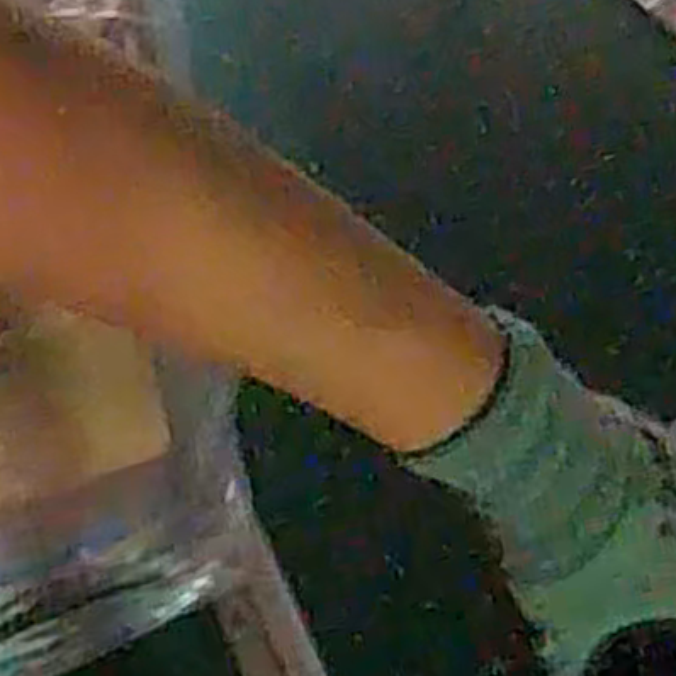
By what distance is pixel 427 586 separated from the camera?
691 mm

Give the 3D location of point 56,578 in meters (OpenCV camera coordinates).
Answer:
(-0.151, 0.129, 0.710)

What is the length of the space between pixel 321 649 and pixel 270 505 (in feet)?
0.272

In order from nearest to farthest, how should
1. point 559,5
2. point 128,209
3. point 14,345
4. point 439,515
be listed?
point 128,209
point 14,345
point 439,515
point 559,5

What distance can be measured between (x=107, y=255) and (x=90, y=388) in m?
0.211

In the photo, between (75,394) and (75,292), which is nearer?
(75,292)

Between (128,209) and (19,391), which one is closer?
(128,209)

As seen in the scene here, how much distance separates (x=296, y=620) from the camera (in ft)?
2.319

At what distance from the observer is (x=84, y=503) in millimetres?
708

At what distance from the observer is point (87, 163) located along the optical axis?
1.146ft

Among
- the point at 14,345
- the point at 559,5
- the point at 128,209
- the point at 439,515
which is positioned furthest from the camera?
the point at 559,5

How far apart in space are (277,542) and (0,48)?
0.425 meters

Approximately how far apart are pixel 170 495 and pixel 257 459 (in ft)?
0.171

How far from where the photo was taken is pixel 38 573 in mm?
710

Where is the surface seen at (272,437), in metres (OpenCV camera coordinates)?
(-0.035, 0.054, 0.699)

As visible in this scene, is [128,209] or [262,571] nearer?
[128,209]

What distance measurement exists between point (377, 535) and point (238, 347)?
1.153 ft

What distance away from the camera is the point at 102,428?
580mm

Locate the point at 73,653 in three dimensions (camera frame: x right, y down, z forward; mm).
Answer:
(-141, 170, 710)

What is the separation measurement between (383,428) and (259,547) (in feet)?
1.145

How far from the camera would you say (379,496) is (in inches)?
27.54

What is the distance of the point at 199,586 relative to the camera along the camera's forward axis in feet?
2.338

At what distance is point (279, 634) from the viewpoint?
27.89 inches
